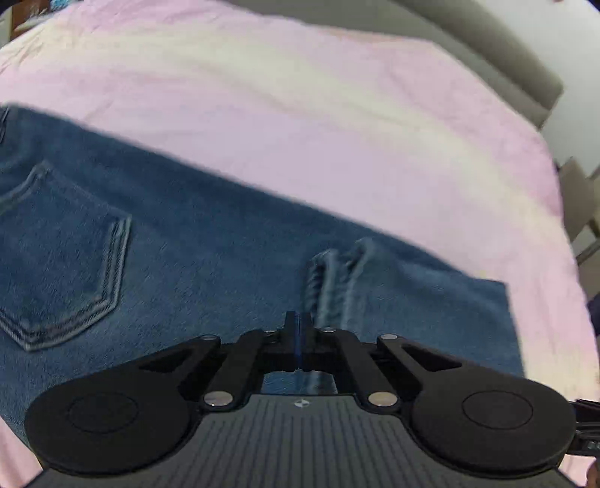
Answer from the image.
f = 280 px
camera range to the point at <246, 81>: 35.6 cm
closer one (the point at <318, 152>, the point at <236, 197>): the point at <236, 197>
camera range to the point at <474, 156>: 51.3 cm
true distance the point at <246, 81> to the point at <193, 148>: 18.0 cm
